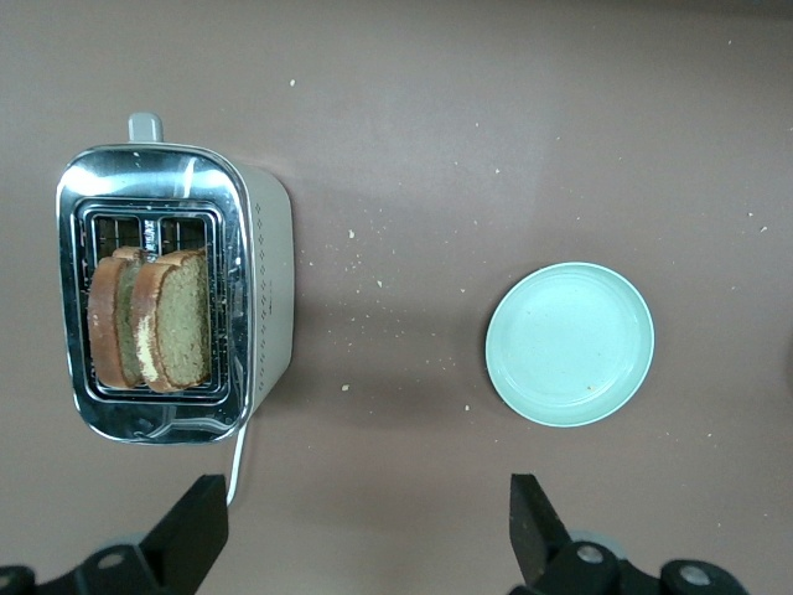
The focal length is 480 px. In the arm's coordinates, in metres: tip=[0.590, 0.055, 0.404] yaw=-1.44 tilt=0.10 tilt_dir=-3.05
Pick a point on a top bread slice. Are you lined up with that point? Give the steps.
Top bread slice: pixel (114, 356)
Where the gripper would land: (393, 289)
Offset right in the picture: about -0.194 m
Offset up in the picture: about -0.006 m
Picture right, in the arm's axes = (cos(yaw), sin(yaw)) = (cos(-1.44), sin(-1.44)) = (0.130, -0.991)
Picture up, in the arm's axes = (-sin(yaw), cos(yaw)) = (0.991, 0.130)
Move = offset right * picture right + offset up * picture up = -0.194 * (0.130, -0.991) + (-0.006) * (0.991, 0.130) = (-0.031, 0.191) m
New position = tip + move = (0.590, 0.055) + (-0.031, 0.191) = (0.559, 0.246) m
Distance to move = sqrt((-0.031)^2 + 0.191^2) = 0.193 m
Lined up (within 0.02 m)? 0.193 >= 0.02, so no
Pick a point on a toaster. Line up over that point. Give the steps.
Toaster: pixel (161, 197)
Where the gripper would land: (393, 289)
Offset right in the picture: about -0.173 m
Offset up in the picture: about 0.106 m
Picture right, in the arm's axes = (cos(yaw), sin(yaw)) = (cos(-1.44), sin(-1.44)) = (0.130, -0.991)
Picture up, in the arm's axes = (-sin(yaw), cos(yaw)) = (0.991, 0.130)
Move = offset right * picture right + offset up * picture up = -0.173 * (0.130, -0.991) + 0.106 * (0.991, 0.130) = (0.083, 0.185) m
New position = tip + move = (0.590, 0.055) + (0.083, 0.185) = (0.673, 0.240) m
Distance to move = sqrt(0.083^2 + 0.185^2) = 0.203 m
Lined up before moving (within 0.02 m)? 0.203 >= 0.02, so no
